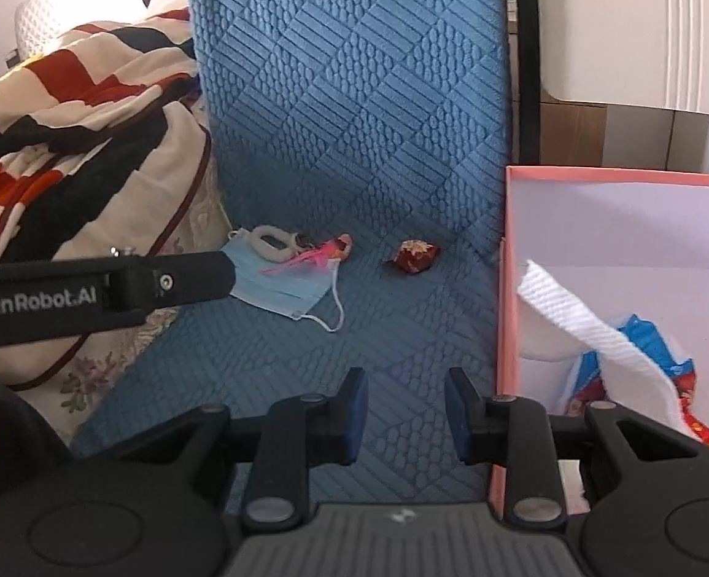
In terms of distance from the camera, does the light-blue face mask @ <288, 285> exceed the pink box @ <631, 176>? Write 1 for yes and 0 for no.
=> 1
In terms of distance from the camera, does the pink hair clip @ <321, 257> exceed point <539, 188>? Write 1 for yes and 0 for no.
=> 1
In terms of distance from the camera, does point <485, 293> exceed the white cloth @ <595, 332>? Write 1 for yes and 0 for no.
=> 1
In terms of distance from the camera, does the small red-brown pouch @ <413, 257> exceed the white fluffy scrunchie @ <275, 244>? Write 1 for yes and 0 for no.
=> 0
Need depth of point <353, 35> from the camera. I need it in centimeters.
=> Around 40.5cm.
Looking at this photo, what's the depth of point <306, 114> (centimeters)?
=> Around 47.3cm.
